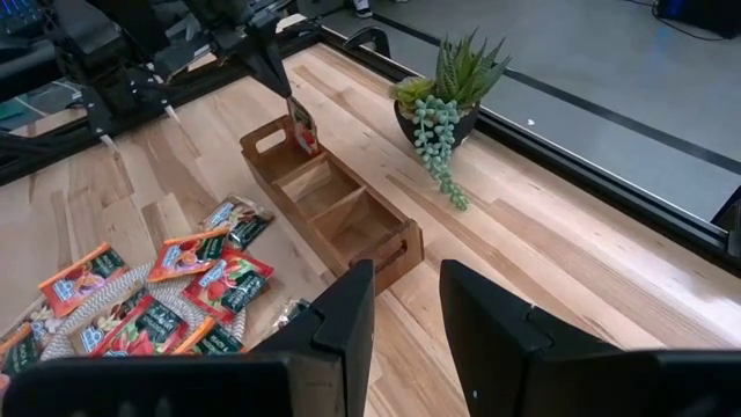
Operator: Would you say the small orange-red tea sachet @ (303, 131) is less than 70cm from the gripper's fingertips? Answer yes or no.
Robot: yes
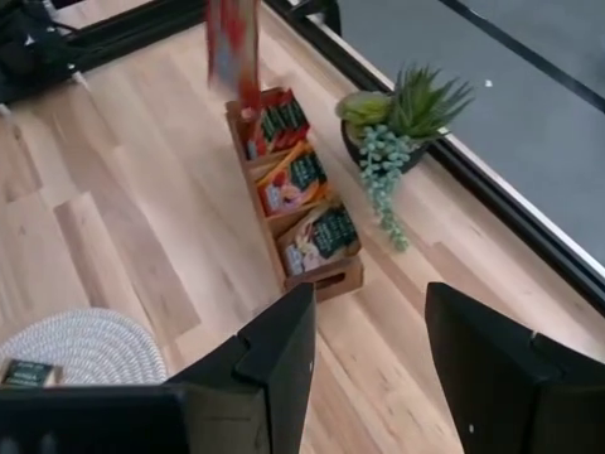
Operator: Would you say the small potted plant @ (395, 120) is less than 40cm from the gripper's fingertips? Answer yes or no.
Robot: yes
